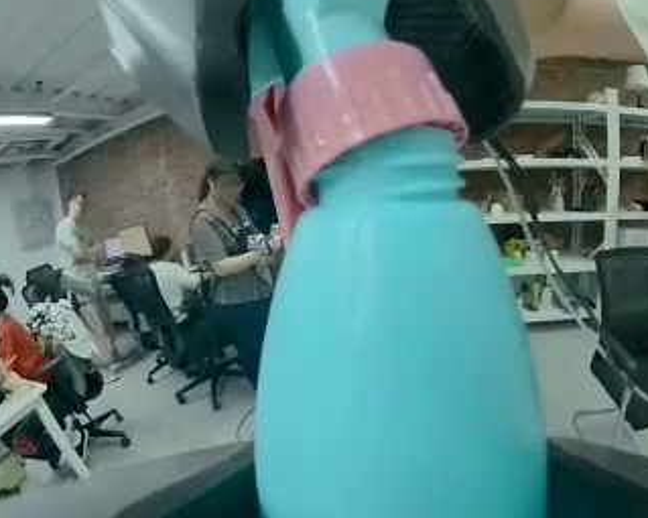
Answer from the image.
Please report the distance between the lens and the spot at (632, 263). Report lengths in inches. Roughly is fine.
41 inches.
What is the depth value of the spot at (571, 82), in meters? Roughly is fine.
2.18 meters.
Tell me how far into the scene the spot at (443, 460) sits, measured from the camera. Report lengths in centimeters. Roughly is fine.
4 centimeters.
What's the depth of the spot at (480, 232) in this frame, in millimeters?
56 millimeters.
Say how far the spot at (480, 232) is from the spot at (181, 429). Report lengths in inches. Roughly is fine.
98 inches.
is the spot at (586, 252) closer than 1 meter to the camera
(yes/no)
No.
